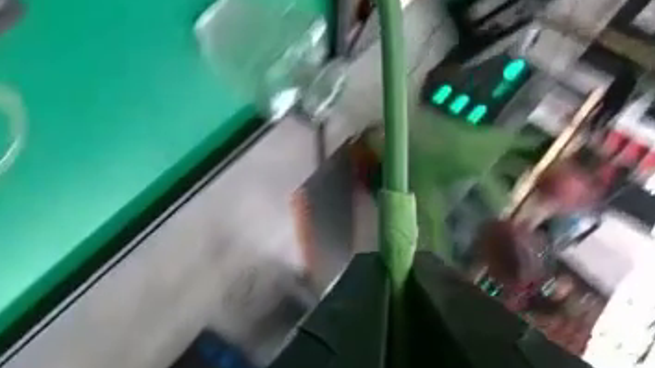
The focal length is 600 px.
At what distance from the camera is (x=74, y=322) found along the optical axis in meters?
2.09

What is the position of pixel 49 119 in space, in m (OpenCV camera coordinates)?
(-0.201, -0.047, 0.431)

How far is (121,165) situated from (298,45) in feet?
0.63

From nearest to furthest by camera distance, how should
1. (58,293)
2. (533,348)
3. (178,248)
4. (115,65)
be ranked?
(533,348) < (115,65) < (58,293) < (178,248)

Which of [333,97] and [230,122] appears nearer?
[333,97]

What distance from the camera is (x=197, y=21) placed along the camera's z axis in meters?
0.50

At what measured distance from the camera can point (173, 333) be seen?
2771 mm

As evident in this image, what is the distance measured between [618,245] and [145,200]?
4383 mm

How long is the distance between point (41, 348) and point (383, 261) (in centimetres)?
221.8

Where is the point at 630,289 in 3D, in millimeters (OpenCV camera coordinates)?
(2094, 728, 4154)

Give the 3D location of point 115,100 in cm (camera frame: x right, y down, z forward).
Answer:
(-16.8, -6.6, 47.5)

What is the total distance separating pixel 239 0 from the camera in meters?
0.50

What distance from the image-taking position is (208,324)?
9.890ft

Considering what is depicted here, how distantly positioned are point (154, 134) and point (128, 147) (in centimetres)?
2.8

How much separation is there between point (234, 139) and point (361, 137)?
8.765 feet

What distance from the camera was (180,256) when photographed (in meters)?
2.42

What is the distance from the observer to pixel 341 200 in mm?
3549

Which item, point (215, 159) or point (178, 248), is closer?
point (215, 159)

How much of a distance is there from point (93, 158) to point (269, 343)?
10.954ft

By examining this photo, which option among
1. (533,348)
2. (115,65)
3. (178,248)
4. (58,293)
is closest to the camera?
(533,348)

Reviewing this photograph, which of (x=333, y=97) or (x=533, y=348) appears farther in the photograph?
(x=333, y=97)

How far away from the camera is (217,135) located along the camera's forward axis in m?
0.62

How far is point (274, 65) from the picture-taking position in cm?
46.3
